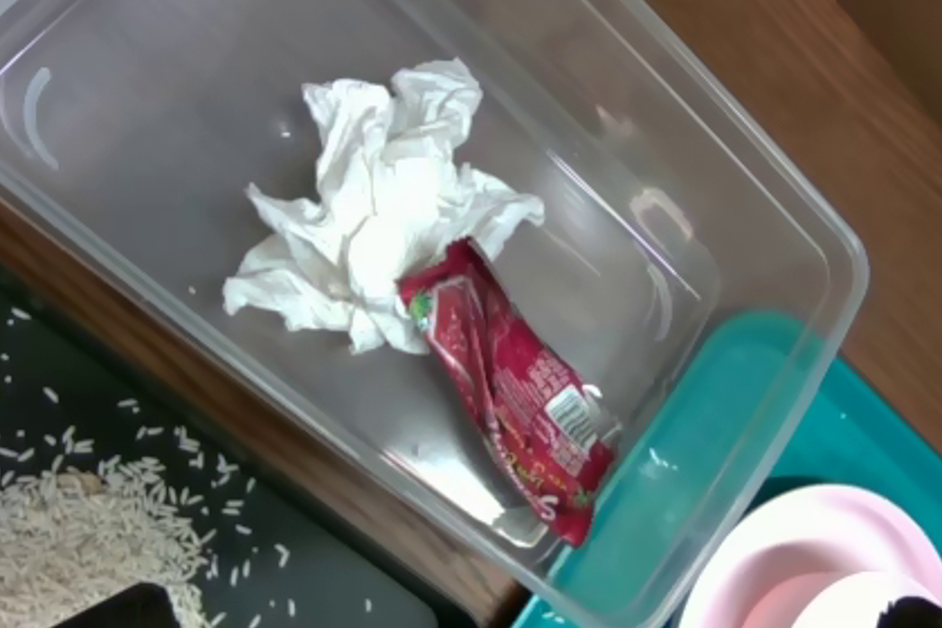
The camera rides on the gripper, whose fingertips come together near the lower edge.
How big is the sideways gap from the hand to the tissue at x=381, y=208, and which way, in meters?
left by 0.056 meters

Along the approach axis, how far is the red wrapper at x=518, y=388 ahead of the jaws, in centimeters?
approx. 20.3 centimeters

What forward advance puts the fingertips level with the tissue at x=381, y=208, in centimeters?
approx. 20.0 centimeters

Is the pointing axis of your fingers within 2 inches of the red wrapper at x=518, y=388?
nope

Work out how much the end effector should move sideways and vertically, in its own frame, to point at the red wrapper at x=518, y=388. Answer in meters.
left by 0.005 meters, then down by 0.072 meters

